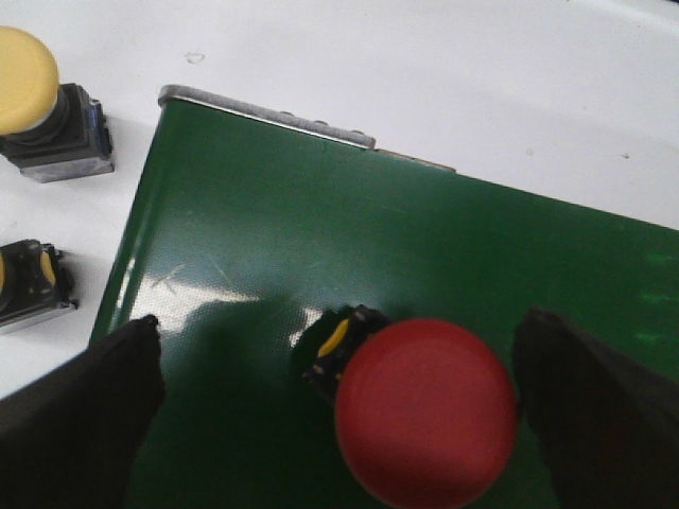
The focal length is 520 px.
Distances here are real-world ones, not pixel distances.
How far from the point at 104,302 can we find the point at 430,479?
0.12 m

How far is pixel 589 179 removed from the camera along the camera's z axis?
0.28m

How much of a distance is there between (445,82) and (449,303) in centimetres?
14.2

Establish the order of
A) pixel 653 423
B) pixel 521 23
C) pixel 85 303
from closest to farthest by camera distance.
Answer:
pixel 653 423 < pixel 85 303 < pixel 521 23

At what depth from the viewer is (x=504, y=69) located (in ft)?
0.94

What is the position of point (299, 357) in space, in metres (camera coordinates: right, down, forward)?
(-0.014, 0.043, 0.178)

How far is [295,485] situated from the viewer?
171 mm

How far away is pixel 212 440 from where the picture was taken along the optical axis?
0.17 meters

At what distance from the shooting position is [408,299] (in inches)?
7.36

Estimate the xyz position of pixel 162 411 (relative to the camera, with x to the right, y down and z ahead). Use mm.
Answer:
(-58, 59, 170)

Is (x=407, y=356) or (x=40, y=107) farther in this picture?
(x=40, y=107)

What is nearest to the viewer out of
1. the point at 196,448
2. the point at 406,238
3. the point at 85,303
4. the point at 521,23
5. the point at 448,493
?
the point at 448,493

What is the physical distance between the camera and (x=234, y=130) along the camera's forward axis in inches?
7.39

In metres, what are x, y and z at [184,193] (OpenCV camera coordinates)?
(-0.055, -0.013, 0.182)

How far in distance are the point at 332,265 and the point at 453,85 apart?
0.482 ft

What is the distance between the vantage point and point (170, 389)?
171mm

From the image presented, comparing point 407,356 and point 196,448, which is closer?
point 407,356

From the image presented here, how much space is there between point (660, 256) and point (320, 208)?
133 mm

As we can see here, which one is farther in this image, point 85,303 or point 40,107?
point 85,303

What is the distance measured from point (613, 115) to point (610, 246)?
12.4cm

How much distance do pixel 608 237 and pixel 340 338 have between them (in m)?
0.11

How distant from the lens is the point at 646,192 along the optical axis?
0.28m

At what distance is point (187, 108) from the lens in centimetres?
18.7
